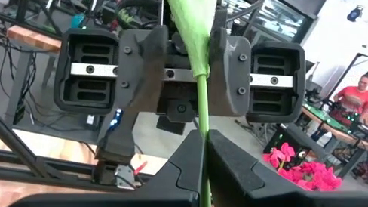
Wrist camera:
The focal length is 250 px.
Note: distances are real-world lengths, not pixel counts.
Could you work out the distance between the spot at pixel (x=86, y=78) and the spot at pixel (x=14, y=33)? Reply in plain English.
Close to 1.46 m.

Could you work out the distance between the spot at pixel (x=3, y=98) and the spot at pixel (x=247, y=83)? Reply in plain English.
Close to 2.36 m.

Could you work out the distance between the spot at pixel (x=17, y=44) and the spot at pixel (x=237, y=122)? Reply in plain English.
Close to 3.53 m.

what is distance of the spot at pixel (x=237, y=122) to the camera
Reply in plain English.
The spot at pixel (x=237, y=122) sits about 4.28 m away.

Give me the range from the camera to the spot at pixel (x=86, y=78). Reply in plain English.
The spot at pixel (x=86, y=78) sits about 0.19 m away.

